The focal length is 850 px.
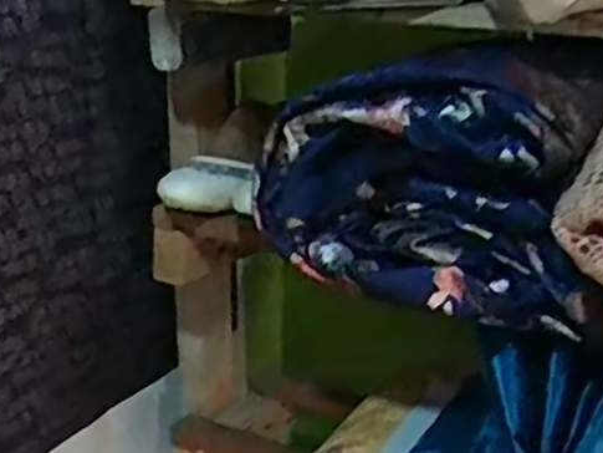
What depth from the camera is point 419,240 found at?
0.652 m

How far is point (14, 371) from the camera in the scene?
80.4 cm

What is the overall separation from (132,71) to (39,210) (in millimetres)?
170

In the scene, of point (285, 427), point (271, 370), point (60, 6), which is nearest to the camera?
point (60, 6)

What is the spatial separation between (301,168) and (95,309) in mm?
324

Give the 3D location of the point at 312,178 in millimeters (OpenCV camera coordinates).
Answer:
(9, -39, 690)

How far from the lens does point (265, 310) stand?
1.247 meters

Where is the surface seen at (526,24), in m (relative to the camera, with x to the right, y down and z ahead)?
(0.157, -0.141, 0.600)

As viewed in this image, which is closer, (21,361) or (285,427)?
(21,361)

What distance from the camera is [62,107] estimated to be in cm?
81.4

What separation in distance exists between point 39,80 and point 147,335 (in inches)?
12.39

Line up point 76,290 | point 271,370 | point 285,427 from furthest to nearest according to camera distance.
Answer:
point 271,370 → point 285,427 → point 76,290

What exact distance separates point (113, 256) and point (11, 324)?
14.0 centimetres

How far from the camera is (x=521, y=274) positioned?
650 millimetres

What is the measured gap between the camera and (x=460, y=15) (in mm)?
646

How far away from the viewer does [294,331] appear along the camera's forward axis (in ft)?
4.136

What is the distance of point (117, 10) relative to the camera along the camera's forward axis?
32.63 inches

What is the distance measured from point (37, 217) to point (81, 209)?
0.062 m

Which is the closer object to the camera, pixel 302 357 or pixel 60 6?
pixel 60 6

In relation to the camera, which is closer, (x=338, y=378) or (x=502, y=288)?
(x=502, y=288)

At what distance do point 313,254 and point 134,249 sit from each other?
0.289 m

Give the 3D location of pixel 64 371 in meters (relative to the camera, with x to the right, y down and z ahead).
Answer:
(-0.242, 0.148, 0.868)

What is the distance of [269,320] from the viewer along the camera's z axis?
1.254 m
